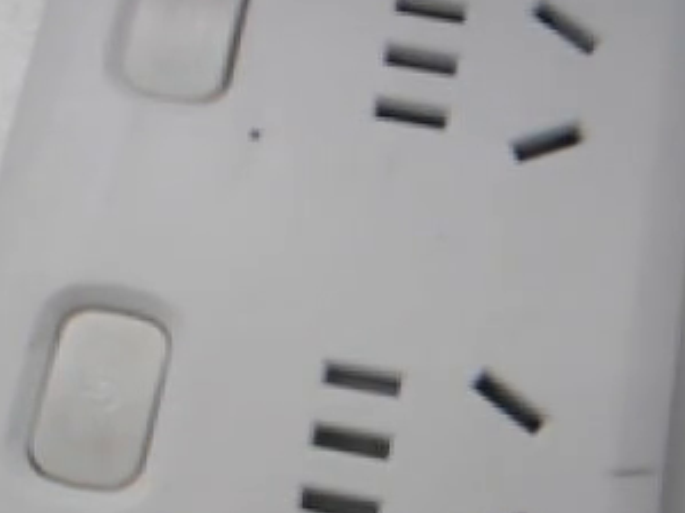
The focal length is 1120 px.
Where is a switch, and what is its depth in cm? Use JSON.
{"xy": [106, 376], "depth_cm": 9.8}
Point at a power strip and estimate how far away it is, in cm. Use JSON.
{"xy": [282, 507], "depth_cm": 9.4}
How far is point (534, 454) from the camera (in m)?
0.10
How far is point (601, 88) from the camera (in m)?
0.10
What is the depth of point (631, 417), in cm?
9.7
